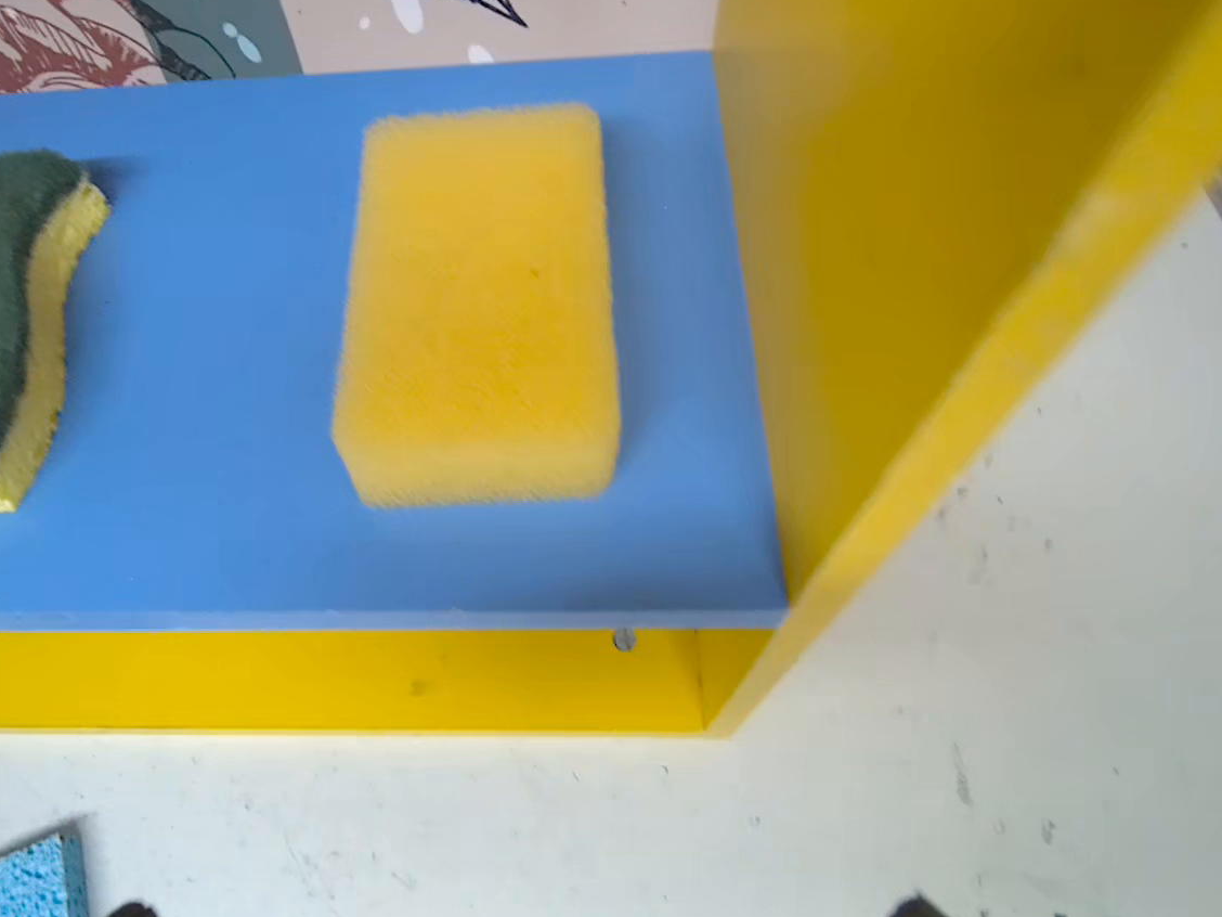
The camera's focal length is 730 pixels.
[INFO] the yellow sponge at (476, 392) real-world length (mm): 110
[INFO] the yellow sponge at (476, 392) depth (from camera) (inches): 6.9
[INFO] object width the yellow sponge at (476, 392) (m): 0.067
